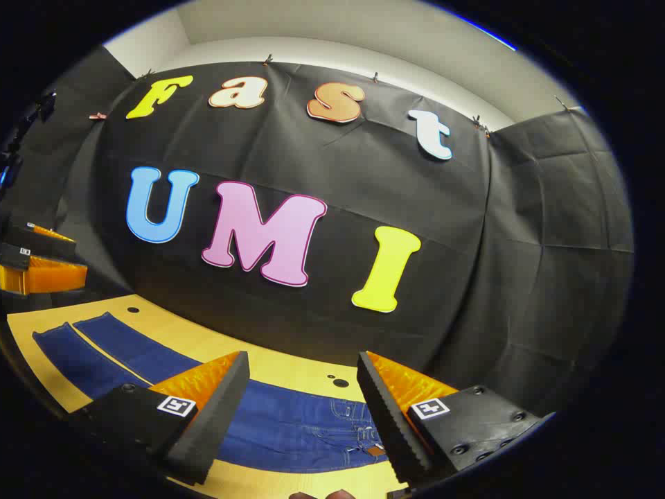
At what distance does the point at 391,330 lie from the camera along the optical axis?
728 millimetres

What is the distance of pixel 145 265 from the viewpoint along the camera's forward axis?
2.068 ft

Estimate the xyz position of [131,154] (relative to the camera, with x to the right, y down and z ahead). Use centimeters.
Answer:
(-80.6, -47.0, 54.8)

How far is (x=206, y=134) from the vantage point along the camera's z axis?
585 mm

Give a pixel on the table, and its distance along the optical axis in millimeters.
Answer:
[204,336], 652 millimeters

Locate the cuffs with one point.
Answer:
(66, 333)

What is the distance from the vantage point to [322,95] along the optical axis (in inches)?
24.17

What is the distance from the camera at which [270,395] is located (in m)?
0.454

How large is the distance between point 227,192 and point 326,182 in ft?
1.019

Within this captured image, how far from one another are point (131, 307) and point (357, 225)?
37.41 inches

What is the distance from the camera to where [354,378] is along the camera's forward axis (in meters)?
0.663

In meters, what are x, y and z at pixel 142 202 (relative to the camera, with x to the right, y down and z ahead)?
(-0.700, -0.213, 0.585)

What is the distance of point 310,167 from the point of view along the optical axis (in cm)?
63.3

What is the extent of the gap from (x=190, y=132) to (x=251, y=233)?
507 mm

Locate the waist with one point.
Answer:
[343, 430]

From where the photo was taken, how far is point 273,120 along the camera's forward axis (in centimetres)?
60.1

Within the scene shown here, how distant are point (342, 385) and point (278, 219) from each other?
25.22 inches
